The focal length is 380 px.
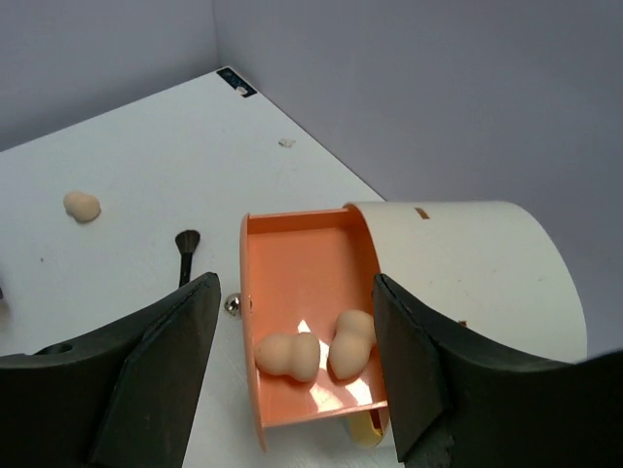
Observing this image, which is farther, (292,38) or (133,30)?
(133,30)

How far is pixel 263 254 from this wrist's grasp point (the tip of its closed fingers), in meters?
0.236

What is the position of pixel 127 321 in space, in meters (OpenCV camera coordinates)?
(-0.047, 0.021, 0.096)

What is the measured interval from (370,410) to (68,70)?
2.445ft

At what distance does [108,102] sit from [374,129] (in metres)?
0.536

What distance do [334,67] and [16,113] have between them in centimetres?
55.8

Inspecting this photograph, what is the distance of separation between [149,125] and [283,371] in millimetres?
597

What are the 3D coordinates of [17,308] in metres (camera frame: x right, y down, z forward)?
(-0.392, 0.091, 0.502)

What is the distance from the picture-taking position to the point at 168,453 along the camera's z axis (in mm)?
98

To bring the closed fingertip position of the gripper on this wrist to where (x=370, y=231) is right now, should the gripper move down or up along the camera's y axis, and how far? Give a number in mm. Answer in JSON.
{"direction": "up", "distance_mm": 23}

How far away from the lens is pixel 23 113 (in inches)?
26.25

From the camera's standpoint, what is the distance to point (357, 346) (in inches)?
12.17

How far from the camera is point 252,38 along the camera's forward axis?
73.1cm

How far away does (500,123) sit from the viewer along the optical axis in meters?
0.441

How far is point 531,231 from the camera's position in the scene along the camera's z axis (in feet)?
1.107

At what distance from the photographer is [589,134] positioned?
0.376 meters

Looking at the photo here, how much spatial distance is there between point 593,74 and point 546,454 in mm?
421

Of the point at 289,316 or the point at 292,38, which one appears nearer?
the point at 289,316

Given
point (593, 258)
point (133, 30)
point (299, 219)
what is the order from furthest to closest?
point (133, 30)
point (593, 258)
point (299, 219)

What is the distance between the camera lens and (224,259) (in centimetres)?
57.4

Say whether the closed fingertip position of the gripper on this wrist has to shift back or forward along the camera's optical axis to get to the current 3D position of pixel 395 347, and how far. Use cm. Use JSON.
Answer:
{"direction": "back", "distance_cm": 3.7}

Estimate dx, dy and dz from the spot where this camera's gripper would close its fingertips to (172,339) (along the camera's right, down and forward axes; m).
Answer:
(-0.030, 0.010, -0.049)

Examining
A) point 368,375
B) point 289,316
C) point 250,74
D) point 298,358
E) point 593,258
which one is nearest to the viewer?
point 298,358

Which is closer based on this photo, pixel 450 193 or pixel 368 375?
pixel 368 375

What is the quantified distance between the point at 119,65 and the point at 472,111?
25.48 inches

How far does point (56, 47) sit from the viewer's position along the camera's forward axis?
0.636 meters

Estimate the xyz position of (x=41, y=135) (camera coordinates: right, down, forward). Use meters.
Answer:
(-0.508, -0.196, 0.707)
